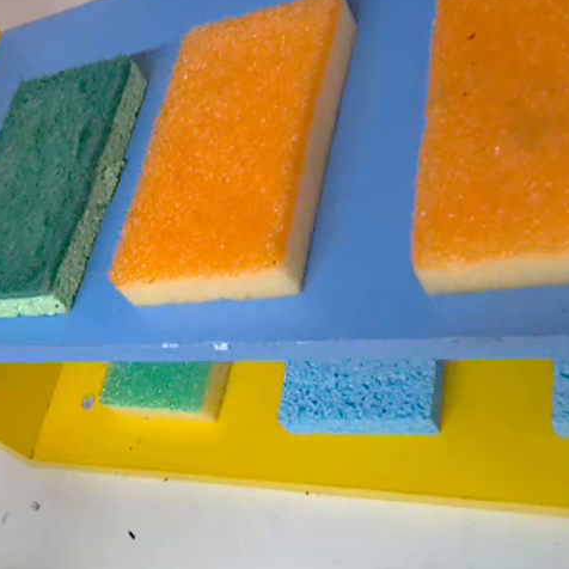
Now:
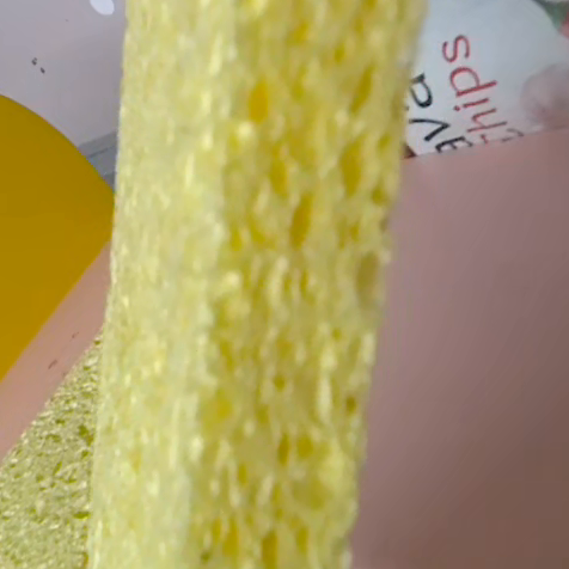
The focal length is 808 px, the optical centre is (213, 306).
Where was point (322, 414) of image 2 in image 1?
moved
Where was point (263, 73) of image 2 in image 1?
moved
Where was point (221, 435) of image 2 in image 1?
moved
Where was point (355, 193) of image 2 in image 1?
moved
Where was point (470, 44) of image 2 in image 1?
out of view
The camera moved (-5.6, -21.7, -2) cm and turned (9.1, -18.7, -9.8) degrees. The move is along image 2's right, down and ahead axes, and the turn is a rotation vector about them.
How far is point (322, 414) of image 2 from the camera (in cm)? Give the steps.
Match in image 1: it moved, so can't triangulate
Depth ~ 7.0 cm
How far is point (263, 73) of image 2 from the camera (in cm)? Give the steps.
Match in image 1: it moved, so can't triangulate
Depth ~ 6.4 cm
